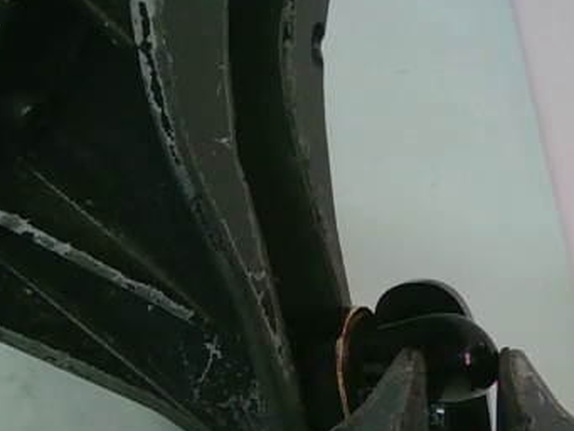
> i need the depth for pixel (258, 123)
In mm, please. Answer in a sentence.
Pixel (258, 123) lies at roughly 152 millimetres from the camera.
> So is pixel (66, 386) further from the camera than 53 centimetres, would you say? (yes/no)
No.
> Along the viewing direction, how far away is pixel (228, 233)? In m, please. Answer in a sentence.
Measured from the camera, pixel (228, 233) is 0.127 metres away.
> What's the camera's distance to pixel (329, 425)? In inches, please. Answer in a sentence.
Looking through the camera, pixel (329, 425) is about 5.6 inches away.
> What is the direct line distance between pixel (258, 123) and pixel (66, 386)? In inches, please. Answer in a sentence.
A string stretched from pixel (258, 123) to pixel (66, 386) would measure 9.6 inches.
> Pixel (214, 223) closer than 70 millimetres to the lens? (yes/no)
No.
